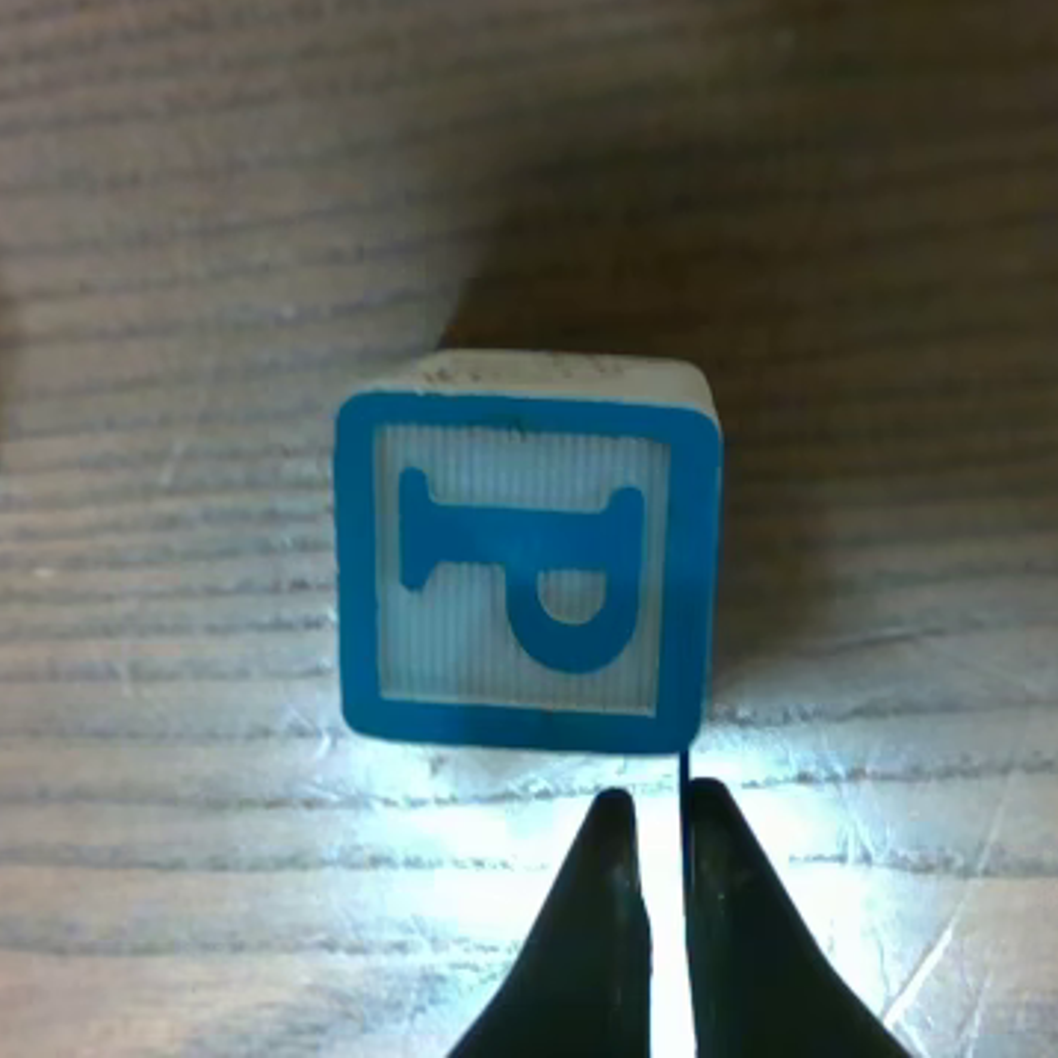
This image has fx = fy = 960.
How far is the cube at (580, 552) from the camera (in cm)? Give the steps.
Actual span ≈ 2.9 cm
Edges: (339, 540), (717, 560)
Span in the image = √((717 - 339)² + (560 - 540)²) = 379 px
Distance = focal length · actual span / span in the image = 960 · 2.9 / 379 = 7.3 cm
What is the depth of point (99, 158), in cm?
9.7
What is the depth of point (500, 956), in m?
0.119
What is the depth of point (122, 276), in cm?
10.0
